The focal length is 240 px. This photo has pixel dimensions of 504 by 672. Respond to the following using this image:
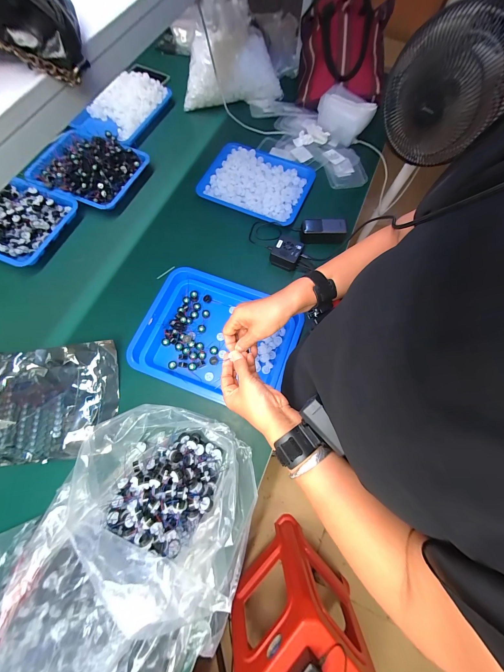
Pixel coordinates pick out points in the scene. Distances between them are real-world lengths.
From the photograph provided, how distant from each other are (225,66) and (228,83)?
0.041m

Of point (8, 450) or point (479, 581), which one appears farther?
point (8, 450)

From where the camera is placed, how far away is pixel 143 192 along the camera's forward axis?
0.818 m

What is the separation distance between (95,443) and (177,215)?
692 millimetres

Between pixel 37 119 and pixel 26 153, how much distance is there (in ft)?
0.161

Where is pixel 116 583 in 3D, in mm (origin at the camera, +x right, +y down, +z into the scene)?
(-188, 345, 349)

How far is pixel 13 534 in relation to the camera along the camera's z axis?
50.8cm

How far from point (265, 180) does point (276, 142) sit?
8.06 inches

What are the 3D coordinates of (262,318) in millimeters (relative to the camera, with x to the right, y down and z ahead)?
(17, -27, 361)

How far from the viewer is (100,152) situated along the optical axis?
2.298 feet

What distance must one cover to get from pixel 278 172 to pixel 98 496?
0.956 m

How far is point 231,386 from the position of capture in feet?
1.251

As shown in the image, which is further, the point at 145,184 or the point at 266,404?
the point at 145,184

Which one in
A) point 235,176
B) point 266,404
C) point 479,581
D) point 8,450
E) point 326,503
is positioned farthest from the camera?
point 235,176

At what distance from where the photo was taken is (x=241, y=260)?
2.354 ft

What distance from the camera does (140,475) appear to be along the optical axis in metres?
0.498

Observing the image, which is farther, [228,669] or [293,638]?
[228,669]

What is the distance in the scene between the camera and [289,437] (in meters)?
0.297

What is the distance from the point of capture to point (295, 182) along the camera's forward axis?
2.514 ft

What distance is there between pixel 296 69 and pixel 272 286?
855mm

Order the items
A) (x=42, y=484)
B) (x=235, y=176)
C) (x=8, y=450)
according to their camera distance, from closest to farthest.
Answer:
(x=8, y=450)
(x=42, y=484)
(x=235, y=176)

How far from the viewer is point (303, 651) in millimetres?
659

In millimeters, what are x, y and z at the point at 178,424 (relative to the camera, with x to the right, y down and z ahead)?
(-163, 197, 550)
